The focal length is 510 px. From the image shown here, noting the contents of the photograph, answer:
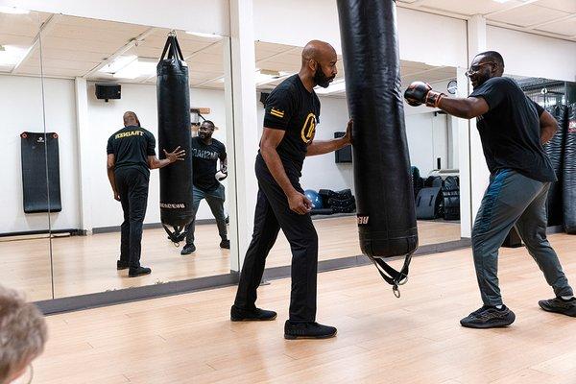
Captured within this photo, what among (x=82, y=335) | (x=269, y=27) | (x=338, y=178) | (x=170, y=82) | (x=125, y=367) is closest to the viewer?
(x=125, y=367)

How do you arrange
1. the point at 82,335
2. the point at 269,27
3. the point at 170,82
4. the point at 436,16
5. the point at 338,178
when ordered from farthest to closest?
the point at 338,178
the point at 436,16
the point at 269,27
the point at 170,82
the point at 82,335

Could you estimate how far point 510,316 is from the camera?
9.36ft

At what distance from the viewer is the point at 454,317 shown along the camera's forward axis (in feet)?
10.1

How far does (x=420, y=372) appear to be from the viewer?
7.28 feet

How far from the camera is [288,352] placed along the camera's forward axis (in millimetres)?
2537

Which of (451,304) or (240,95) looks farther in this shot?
(240,95)

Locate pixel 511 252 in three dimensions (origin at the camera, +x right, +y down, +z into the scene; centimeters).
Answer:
(235, 64, 539)

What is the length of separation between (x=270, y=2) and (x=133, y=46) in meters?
1.35

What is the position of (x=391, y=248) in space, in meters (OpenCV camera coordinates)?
(0.48, 0.26, 2.37)

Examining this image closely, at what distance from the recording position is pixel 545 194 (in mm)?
2996

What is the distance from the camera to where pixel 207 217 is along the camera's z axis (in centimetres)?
618

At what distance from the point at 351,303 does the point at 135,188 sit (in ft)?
7.47

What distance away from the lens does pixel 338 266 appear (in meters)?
4.98

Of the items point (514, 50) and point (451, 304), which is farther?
point (514, 50)

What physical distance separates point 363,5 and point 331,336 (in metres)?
1.69

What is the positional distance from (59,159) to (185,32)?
153 cm

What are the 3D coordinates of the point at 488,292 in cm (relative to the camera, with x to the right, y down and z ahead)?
(111, 56, 286)

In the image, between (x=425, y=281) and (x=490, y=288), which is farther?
(x=425, y=281)

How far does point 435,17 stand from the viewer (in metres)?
5.85

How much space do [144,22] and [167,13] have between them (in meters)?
0.21

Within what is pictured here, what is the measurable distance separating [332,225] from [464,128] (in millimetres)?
3541

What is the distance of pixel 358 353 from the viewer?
8.18 ft
